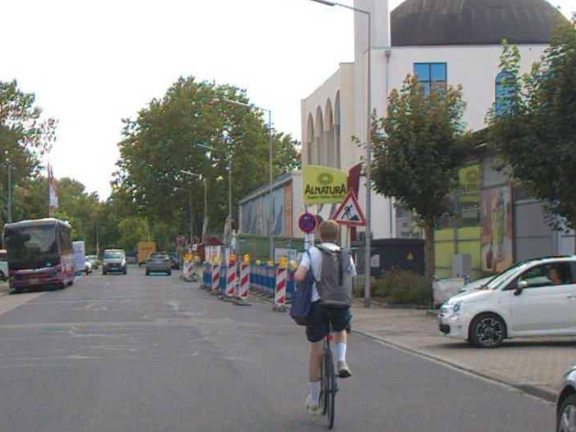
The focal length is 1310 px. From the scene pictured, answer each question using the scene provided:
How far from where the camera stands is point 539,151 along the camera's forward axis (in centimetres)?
3040

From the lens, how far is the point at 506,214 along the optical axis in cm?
4352

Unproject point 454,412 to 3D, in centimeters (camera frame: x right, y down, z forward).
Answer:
(170, 192, 1368)

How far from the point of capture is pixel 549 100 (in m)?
31.9

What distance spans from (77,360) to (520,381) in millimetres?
6563

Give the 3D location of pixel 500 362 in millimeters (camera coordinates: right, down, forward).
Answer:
(3167, 2109, 20192)

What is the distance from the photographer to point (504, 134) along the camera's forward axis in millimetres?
31410

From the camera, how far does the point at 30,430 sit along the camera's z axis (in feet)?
38.2

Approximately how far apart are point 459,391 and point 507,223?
91.8 feet

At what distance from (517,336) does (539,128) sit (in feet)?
28.6

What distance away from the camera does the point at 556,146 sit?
30.5 m

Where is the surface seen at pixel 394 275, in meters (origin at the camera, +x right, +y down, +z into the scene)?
(3.44, 1.87, 43.24)

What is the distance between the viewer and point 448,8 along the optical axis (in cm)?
7933

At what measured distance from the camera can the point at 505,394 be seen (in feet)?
52.4

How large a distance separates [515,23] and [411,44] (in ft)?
19.7

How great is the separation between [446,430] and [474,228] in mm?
36123

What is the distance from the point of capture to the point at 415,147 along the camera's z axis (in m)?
39.8
